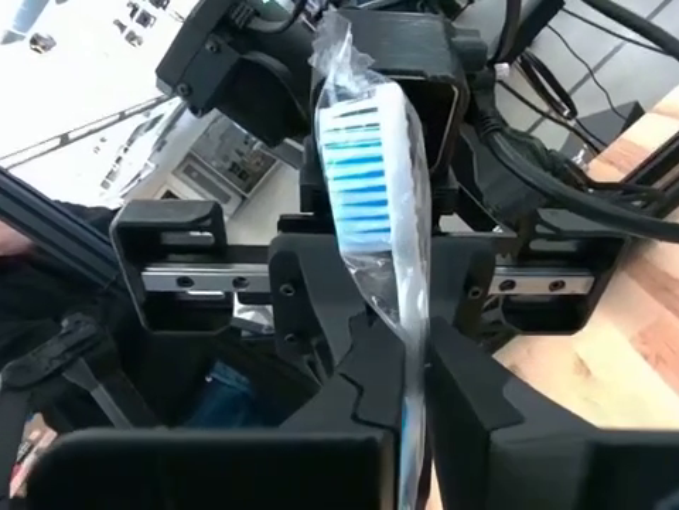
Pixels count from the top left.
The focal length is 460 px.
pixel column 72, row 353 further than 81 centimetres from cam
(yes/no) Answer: no
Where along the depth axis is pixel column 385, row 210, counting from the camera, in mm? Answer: ~94 millimetres
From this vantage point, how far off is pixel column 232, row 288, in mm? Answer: ~174 millimetres
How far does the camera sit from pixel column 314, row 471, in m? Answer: ~0.036 metres
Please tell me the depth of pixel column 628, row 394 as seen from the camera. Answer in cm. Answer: ~37.5 centimetres
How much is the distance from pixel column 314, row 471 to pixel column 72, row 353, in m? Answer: ~0.699 metres
